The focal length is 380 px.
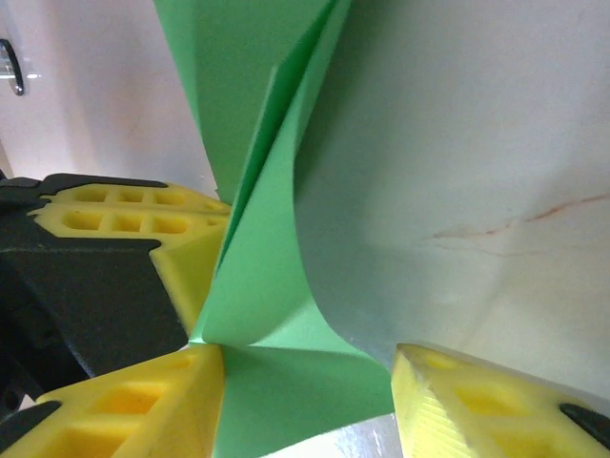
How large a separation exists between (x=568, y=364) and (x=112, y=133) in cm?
22.3

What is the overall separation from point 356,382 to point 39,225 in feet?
0.318

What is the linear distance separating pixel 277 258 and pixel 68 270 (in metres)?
0.054

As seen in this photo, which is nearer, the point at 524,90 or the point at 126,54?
the point at 524,90

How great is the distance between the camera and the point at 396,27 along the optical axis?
0.253ft

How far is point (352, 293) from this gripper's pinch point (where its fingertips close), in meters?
0.025

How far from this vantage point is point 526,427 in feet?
0.190

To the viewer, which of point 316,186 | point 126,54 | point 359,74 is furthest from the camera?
point 126,54

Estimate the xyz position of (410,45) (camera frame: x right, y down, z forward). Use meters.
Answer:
(0.022, -0.038, 0.076)

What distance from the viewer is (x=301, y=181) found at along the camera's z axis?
11.1cm

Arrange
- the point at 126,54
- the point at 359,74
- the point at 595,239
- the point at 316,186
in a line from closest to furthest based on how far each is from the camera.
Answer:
1. the point at 595,239
2. the point at 359,74
3. the point at 316,186
4. the point at 126,54

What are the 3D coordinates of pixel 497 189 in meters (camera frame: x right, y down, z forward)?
(0.038, -0.008, 0.072)

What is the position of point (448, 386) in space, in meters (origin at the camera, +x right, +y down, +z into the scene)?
(0.027, 0.029, 0.069)

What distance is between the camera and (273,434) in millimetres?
114

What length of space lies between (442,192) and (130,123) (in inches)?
6.48

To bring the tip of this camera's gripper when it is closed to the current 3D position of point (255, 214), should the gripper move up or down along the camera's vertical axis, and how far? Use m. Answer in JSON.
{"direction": "up", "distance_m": 0.037}

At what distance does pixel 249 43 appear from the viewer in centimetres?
10.9

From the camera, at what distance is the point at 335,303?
0.381 ft

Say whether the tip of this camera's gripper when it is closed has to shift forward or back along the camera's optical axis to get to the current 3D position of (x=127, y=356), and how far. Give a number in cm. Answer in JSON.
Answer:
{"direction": "forward", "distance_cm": 1.8}

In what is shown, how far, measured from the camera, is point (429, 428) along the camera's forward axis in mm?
68

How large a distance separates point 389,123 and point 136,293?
80 mm

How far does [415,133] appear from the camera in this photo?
0.081 m

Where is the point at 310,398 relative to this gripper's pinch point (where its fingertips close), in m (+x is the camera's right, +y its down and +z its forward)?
(0.001, 0.015, 0.014)

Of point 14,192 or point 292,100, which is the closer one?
point 292,100

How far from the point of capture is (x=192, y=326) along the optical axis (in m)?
0.113
